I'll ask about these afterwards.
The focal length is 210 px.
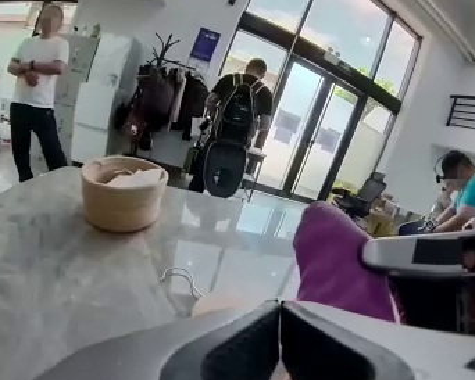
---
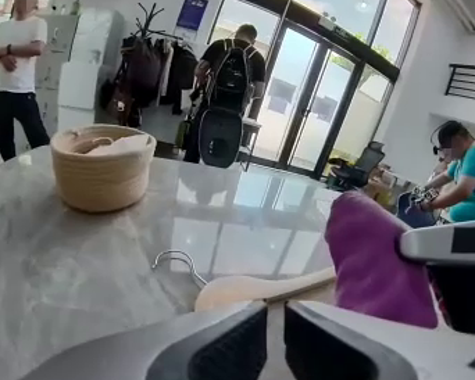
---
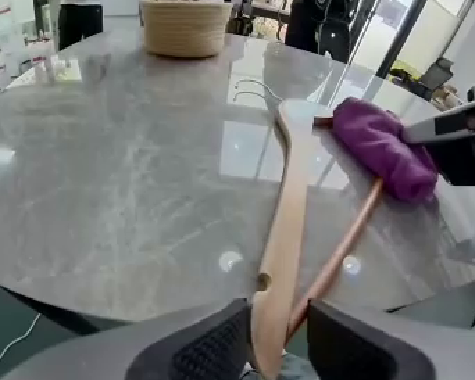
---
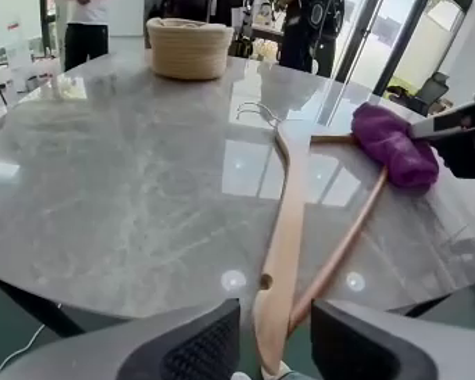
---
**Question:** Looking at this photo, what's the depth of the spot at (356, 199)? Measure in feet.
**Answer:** 0.6 ft

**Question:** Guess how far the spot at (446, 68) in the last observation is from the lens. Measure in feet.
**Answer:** 7.3 ft

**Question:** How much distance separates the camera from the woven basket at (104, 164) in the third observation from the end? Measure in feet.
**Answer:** 0.9 ft

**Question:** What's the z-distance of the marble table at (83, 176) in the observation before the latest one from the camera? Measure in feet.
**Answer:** 0.5 ft

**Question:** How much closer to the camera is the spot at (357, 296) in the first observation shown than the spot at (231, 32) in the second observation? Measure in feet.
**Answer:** 8.2 ft

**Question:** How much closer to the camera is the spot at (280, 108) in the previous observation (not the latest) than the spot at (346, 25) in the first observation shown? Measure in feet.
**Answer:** 8.5 ft

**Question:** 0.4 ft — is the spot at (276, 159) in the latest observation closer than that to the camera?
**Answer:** no

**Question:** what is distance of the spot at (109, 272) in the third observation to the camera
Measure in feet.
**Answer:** 0.4 ft

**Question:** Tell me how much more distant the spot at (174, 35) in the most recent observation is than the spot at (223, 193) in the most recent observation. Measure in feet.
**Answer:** 0.4 ft

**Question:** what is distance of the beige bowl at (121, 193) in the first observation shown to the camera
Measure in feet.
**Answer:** 1.1 ft

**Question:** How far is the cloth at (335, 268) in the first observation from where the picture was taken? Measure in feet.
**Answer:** 0.5 ft

